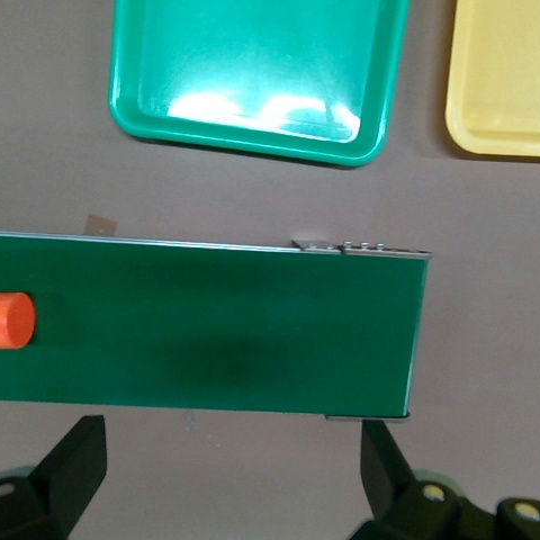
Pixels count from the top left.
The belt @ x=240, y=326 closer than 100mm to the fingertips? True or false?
false

